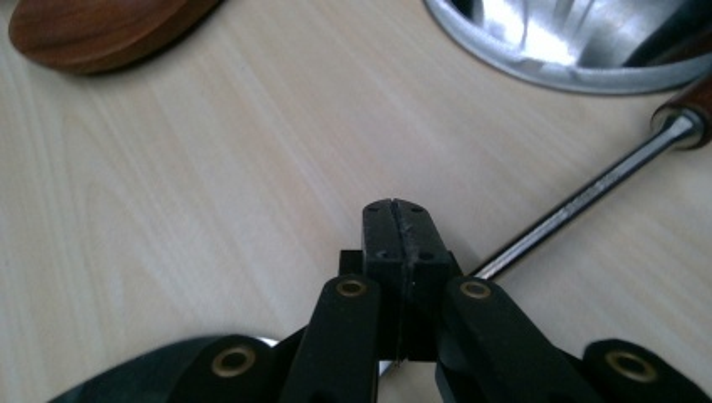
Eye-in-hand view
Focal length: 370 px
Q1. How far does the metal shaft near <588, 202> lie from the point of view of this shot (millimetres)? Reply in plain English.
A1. The photo places the metal shaft near <588, 202> at a depth of 116mm.

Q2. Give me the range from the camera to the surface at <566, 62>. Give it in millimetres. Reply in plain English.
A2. The depth of the surface at <566, 62> is 137mm.

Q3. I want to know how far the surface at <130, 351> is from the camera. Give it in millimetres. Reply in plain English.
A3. The camera sees the surface at <130, 351> at a depth of 120mm.

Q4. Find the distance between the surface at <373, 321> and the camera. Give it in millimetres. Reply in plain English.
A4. From the lens, the surface at <373, 321> is about 61mm away.

